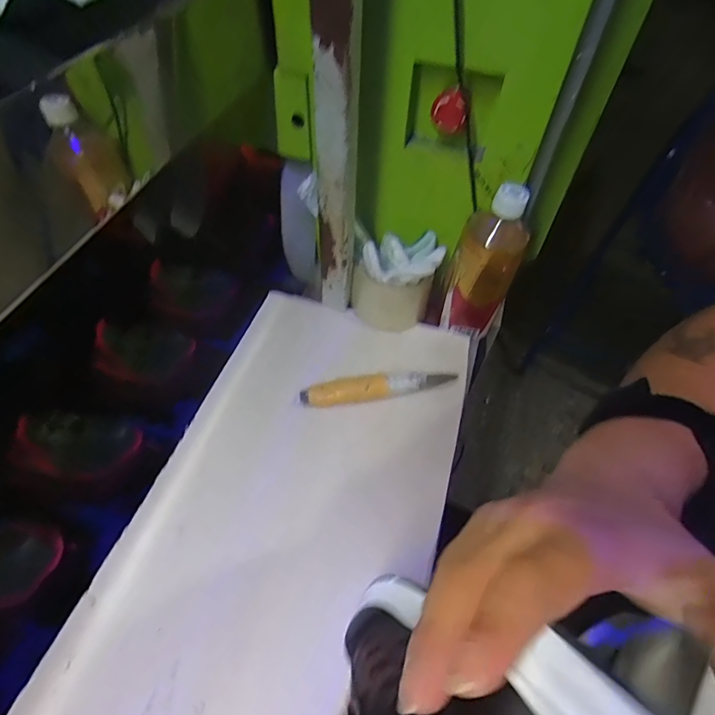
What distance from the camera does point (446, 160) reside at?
0.48 meters

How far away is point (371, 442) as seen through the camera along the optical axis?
0.46 meters

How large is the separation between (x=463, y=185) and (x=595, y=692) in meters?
0.46

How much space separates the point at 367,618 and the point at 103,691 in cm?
20.5

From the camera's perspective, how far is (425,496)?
0.43 m

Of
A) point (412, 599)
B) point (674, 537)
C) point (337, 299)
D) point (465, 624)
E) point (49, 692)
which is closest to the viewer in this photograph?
point (465, 624)

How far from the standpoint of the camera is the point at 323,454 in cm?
45.1

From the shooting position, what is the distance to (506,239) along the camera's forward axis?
0.45 m

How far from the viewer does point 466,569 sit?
18.3 cm

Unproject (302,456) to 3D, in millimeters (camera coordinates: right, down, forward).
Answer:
(-54, 98, 447)

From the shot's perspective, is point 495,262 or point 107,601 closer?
point 107,601

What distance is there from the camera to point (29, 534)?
0.39m

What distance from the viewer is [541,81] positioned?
34.8 cm

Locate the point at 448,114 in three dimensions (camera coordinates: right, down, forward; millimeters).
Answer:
(86, -230, 430)

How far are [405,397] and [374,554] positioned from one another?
158mm

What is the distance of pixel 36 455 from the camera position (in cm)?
42.3

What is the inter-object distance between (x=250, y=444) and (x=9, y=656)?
26.5 centimetres

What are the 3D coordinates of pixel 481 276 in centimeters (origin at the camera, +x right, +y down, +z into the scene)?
(13.0, -8.5, 47.9)

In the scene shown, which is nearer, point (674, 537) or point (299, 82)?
point (674, 537)

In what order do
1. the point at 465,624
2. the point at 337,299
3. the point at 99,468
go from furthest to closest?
the point at 337,299 > the point at 99,468 > the point at 465,624

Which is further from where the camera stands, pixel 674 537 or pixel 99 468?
pixel 99 468

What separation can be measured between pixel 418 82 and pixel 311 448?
14.31 inches

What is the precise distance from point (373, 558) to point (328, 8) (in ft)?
1.41
